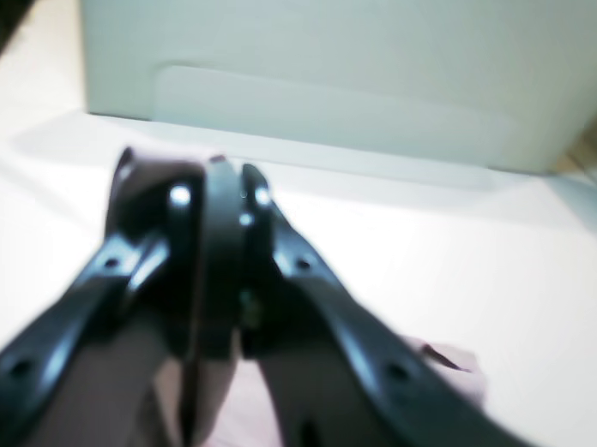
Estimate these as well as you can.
(1) Please tell me the depth of point [153, 111] as seen from the camera. Report lengths in cm.
Solution: Point [153, 111] appears at a camera distance of 67.4 centimeters.
(2) I'd like the distance from the camera to point [382, 360]. Report lengths in cm.
Solution: From the lens, point [382, 360] is about 6.8 centimeters away.
(3) Find the depth of point [462, 152]. Report lengths in cm.
Solution: From where the picture was taken, point [462, 152] is about 79.1 centimeters away.
(4) I need the actual distance from point [153, 111] to point [186, 31], not the on-screen one. Report lengths in cm.
Solution: A string stretched from point [153, 111] to point [186, 31] would measure 13.7 centimeters.
(5) What's the straight distance from point [72, 101] over to point [555, 9] in cm?
Solution: The Euclidean distance from point [72, 101] to point [555, 9] measures 66.0 centimeters.
(6) What distance is there between point [382, 360] and point [462, 152] in cm?
Solution: The real-world distance between point [382, 360] and point [462, 152] is approximately 77.2 centimeters.
(7) Distance of point [555, 9] from the lens in cm?
Solution: From the viewpoint of this photo, point [555, 9] is 63.2 centimeters away.
